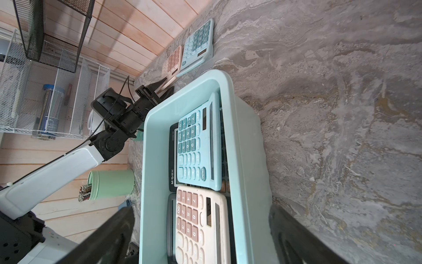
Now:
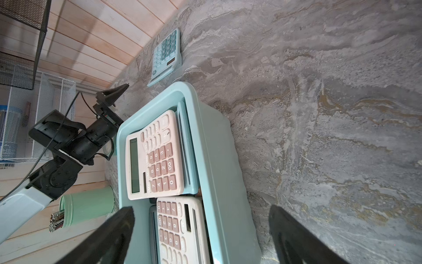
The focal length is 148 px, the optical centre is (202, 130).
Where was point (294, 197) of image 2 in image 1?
[330, 211]
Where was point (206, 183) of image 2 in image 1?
[236, 180]
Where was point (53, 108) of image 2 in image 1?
[89, 91]
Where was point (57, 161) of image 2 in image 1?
moved
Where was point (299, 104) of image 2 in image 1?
[349, 106]
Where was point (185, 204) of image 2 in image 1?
[207, 198]
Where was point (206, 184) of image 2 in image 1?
[236, 181]
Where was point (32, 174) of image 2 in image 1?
moved
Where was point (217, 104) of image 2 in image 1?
[247, 100]
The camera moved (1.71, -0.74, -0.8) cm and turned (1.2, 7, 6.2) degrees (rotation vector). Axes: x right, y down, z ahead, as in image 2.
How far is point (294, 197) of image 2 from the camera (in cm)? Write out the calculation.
Same point in image 1: (330, 211)
Lens distortion: small, but non-square pixels can throw off triangulation
Estimated depth ~ 23.1 cm
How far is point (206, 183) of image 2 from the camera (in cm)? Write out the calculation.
Same point in image 1: (236, 180)
Lens distortion: small
Corrected for the turn = (236, 180) rotated by (-1.2, -7, -6.2) degrees = (223, 179)
Shift in x = 223 - 206 = 17 px
Pixels from centre = 223 - 202 = 21 px
Depth = (focal length * move right - pixels from centre * move ahead) / shift = (148 * 1.71 - 21 * (-0.8)) / 17 = (253.08 - (-16.8)) / 17 = 269.88 / 17 = 15.9 cm
